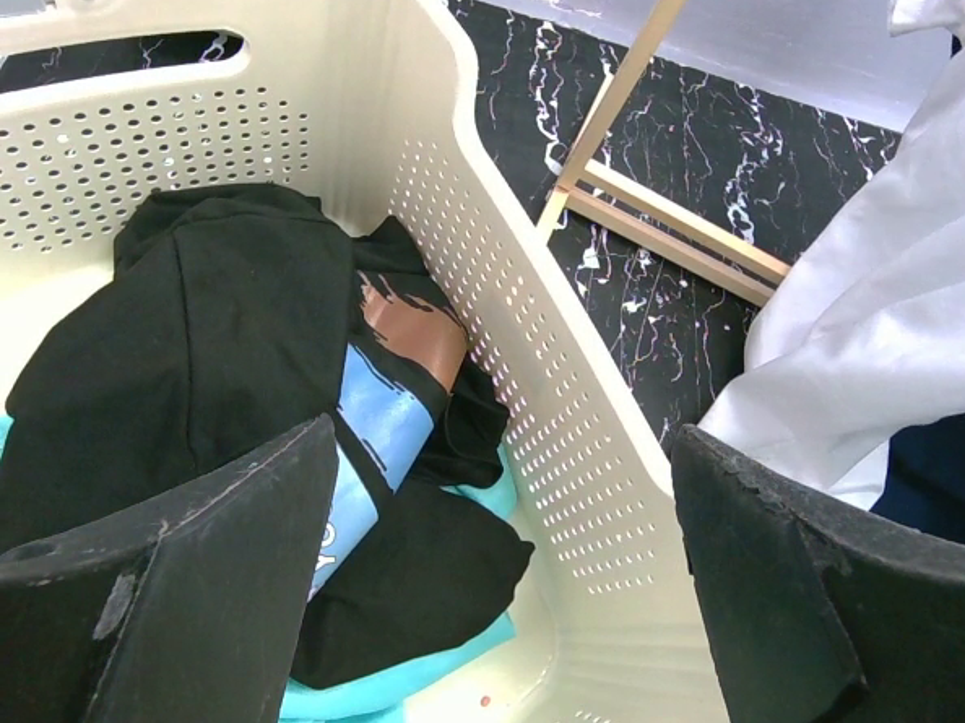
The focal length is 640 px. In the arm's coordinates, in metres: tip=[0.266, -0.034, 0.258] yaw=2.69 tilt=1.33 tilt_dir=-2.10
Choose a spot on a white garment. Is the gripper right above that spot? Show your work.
White garment: pixel (900, 324)
Spot straight below the gripper: (392, 549)
Error right in the picture ~ 0.230 m
Error up in the picture ~ 0.105 m
Picture right, in the arm's axes = (cos(yaw), sin(yaw)) = (cos(2.69), sin(2.69)) = (-0.900, 0.436)
Picture up, in the arm's axes = (-sin(yaw), cos(yaw)) = (-0.436, -0.900)
Move = error right * picture right + error up * picture up = 0.230 * (-0.900, 0.436) + 0.105 * (-0.436, -0.900) = (-0.253, 0.006) m
Goal = tip + move = (0.266, -0.034) + (-0.253, 0.006) = (0.013, -0.028) m
Length of the move = sqrt((-0.253)**2 + 0.006**2) = 0.253 m
Lined up (within 0.02 m)? 0.253 >= 0.02, so no
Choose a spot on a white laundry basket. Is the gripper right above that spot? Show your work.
White laundry basket: pixel (345, 99)
Spot straight below the gripper: (392, 549)
Error right in the picture ~ -0.052 m
Error up in the picture ~ 0.219 m
Picture right, in the arm's axes = (cos(yaw), sin(yaw)) = (cos(2.69), sin(2.69)) = (-0.900, 0.436)
Picture up, in the arm's axes = (-sin(yaw), cos(yaw)) = (-0.436, -0.900)
Move = error right * picture right + error up * picture up = -0.052 * (-0.900, 0.436) + 0.219 * (-0.436, -0.900) = (-0.049, -0.220) m
Goal = tip + move = (0.266, -0.034) + (-0.049, -0.220) = (0.217, -0.254) m
Length of the move = sqrt((-0.049)**2 + (-0.220)**2) = 0.225 m
Lined up (within 0.02 m)? 0.225 >= 0.02, so no
